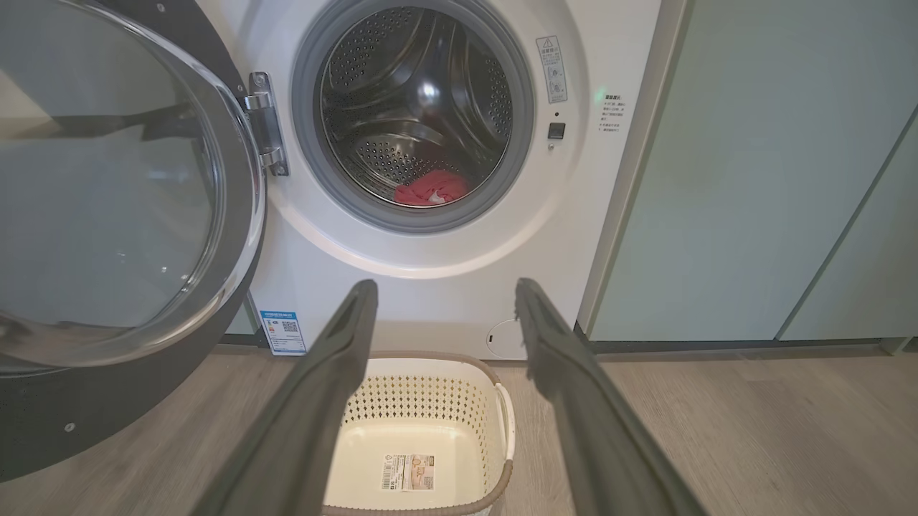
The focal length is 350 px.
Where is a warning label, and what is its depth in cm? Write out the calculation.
Position in the image: (551, 67)
Opposite edges: (546, 37), (560, 102)
Size in pixels = sqrt((560 - 546)^2 + (102 - 37)^2) = 66 px
True size: about 8.1 cm
Distance from the camera = focal length * true size / size in pixels = 350 * 8.1 / 66 = 43.0 cm
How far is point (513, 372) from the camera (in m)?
0.728
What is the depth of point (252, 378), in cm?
70.8
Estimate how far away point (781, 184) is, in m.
0.530
